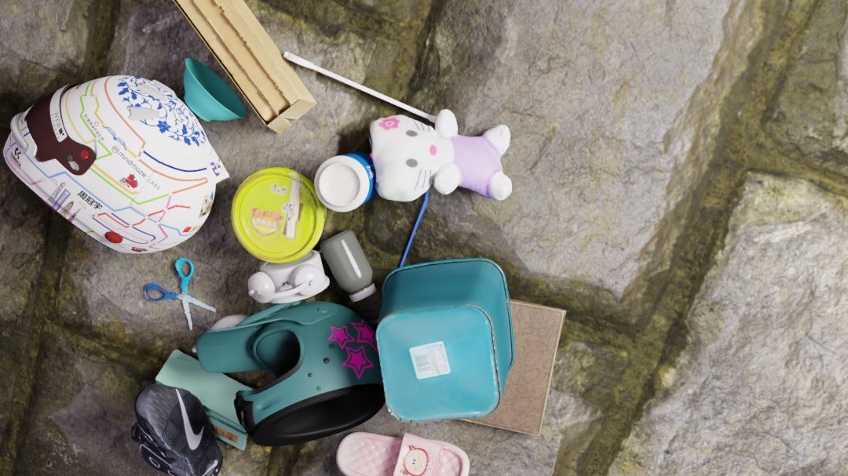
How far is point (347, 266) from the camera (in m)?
1.112
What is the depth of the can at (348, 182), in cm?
107.1
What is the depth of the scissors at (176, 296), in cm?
124.0
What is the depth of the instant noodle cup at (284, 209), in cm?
112.7
